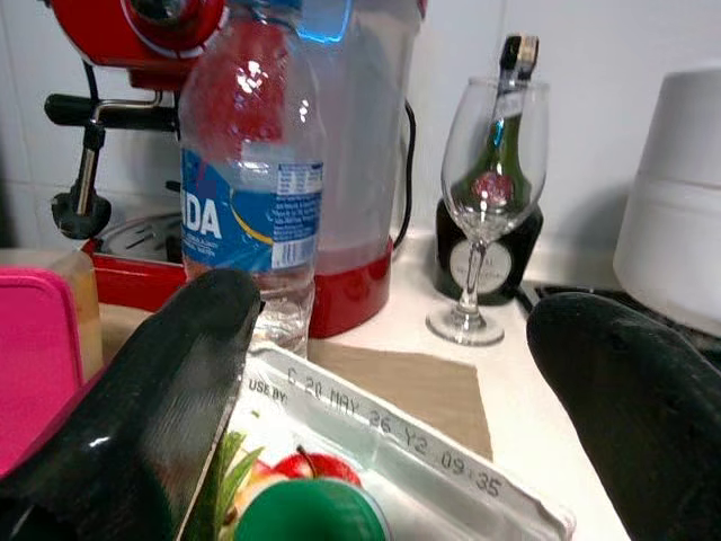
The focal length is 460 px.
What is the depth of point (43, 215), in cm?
58.1
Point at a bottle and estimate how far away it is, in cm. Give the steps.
Pixel: (251, 129)
Edges: (183, 177), (321, 177)
Apparent span = 321 - 183 = 138 px
True span ~ 5.8 cm
Depth = focal length * true span / apparent span = 460 * 5.8 / 138 = 19.3 cm
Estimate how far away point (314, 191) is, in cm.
20.2
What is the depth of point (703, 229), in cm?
28.4
